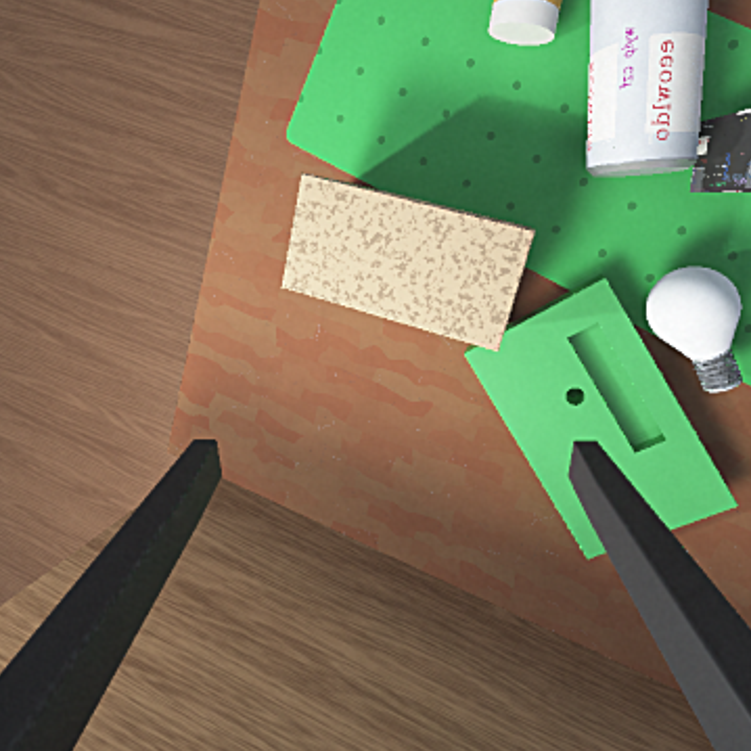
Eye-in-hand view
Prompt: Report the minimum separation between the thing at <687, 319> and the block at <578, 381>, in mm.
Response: 10

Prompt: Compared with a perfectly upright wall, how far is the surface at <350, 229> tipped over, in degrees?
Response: 90

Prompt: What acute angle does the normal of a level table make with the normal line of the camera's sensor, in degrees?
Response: 24

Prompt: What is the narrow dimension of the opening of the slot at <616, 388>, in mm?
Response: 25

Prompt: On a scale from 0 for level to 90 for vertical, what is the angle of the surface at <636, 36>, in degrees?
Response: 19

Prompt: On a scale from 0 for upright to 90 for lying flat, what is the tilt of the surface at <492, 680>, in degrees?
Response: 0

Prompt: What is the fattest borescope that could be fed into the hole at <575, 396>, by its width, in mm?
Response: 14

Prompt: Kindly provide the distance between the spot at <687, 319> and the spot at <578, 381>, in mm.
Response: 89

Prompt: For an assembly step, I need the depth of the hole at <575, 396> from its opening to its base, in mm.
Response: 19

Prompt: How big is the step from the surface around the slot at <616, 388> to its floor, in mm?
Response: 11

